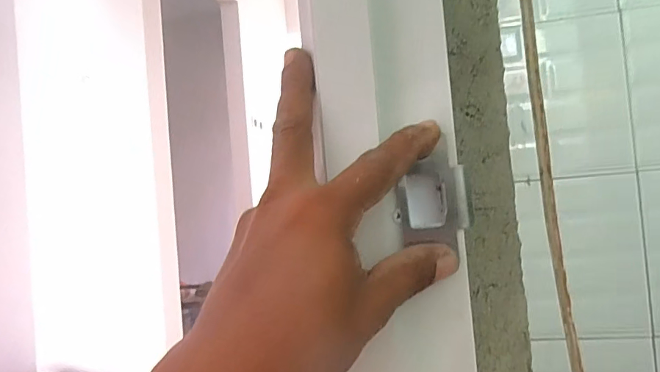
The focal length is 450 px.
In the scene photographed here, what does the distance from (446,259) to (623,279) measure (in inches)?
24.47

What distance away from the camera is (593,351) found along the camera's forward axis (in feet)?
2.332

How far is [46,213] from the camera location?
6.304 ft

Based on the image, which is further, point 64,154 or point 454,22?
point 64,154

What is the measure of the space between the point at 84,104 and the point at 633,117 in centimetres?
198.7

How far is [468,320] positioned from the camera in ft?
0.780

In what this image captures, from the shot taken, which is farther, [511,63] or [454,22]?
[511,63]

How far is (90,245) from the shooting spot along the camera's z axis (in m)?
2.137

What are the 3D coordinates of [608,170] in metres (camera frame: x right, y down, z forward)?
(0.440, -0.025, 0.707)

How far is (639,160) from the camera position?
0.684 metres

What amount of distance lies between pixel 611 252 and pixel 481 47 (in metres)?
0.584

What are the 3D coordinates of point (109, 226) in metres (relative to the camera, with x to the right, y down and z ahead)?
(-1.089, 0.197, 2.211)

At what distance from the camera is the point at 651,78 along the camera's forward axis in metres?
0.679

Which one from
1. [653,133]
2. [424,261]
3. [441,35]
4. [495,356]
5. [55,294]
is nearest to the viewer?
[424,261]

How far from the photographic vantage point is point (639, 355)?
684mm

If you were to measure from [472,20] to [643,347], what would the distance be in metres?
0.661

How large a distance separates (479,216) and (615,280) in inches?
22.37

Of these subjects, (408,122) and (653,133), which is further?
(653,133)

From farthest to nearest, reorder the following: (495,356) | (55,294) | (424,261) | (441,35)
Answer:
(55,294)
(495,356)
(441,35)
(424,261)

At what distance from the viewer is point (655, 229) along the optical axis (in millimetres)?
680

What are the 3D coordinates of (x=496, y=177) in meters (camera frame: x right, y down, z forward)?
(0.102, -0.005, 0.275)

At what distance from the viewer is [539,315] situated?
72.3cm

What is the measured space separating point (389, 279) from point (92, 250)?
226.9cm
